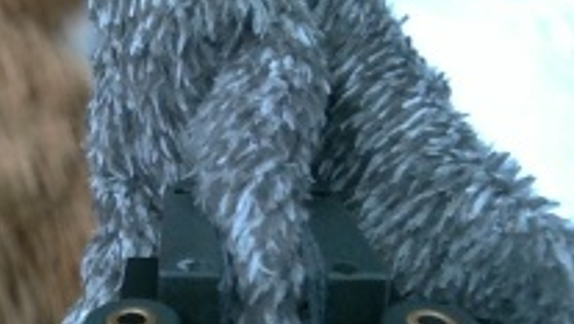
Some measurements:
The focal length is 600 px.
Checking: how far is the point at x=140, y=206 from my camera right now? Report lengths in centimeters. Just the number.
9.4

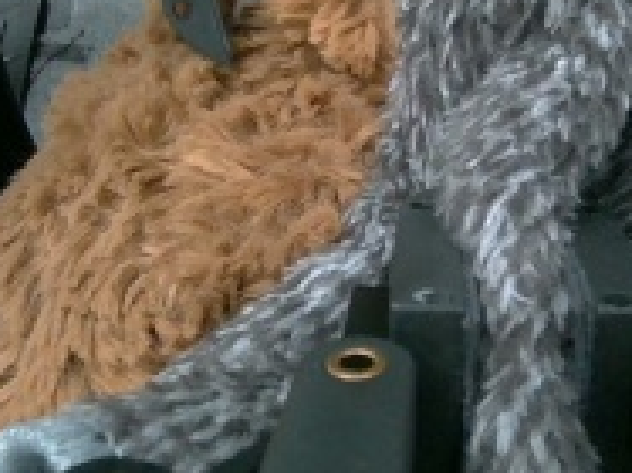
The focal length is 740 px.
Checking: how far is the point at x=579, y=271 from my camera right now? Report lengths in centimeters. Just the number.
7.6

